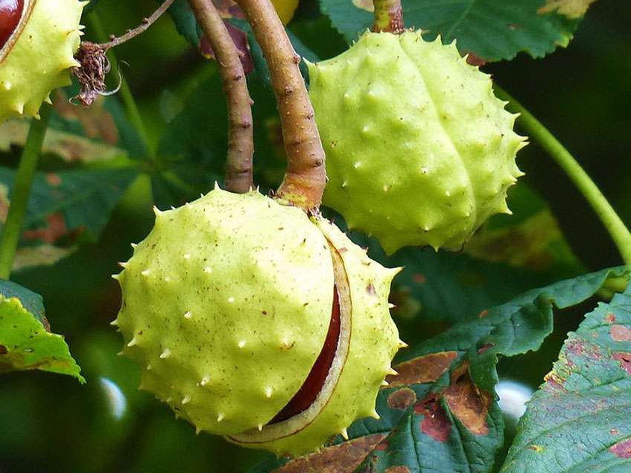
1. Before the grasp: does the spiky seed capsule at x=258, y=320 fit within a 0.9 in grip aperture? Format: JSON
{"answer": false}
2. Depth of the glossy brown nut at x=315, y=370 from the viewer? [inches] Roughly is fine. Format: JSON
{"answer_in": 12}
